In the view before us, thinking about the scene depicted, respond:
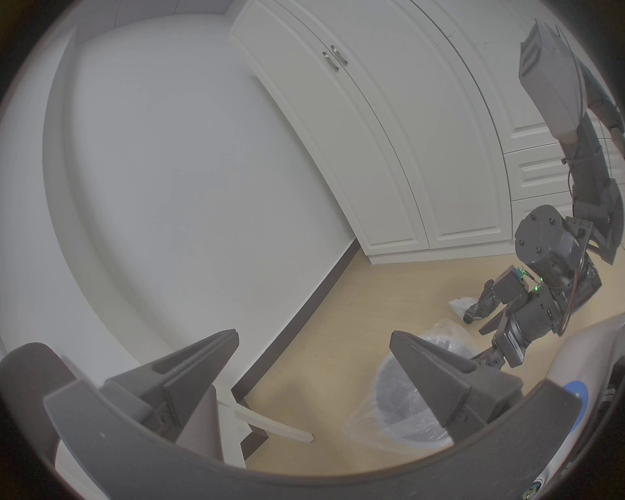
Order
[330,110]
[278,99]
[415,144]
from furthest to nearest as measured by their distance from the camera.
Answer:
[278,99]
[330,110]
[415,144]

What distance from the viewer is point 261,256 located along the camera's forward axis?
2.691 ft

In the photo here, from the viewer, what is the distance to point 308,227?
1034 mm

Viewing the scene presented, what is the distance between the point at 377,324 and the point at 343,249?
0.646 m

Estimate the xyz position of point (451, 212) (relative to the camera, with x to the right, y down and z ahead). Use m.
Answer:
(0.597, -0.163, 0.582)

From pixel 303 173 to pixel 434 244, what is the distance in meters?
0.879

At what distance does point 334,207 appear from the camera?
1205mm

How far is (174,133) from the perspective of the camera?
0.553 metres

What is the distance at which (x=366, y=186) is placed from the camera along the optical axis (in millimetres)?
762

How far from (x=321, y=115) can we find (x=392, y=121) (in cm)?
32.4

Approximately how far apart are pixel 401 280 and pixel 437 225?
0.330 metres

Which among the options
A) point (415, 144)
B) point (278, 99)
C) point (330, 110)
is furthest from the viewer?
point (278, 99)

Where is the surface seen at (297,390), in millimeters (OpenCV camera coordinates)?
(-57, 586, 579)

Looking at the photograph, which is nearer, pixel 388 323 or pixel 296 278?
pixel 388 323

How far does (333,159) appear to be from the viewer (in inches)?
30.43

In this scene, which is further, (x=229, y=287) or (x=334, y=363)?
(x=229, y=287)

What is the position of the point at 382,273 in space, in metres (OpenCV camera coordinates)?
(0.419, 0.136, 0.945)

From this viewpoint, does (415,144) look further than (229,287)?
No

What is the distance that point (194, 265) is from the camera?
0.615m

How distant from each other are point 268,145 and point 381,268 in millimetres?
1013

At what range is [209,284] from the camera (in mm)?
647

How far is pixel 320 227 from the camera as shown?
1.095 meters

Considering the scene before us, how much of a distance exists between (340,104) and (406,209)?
0.554 metres
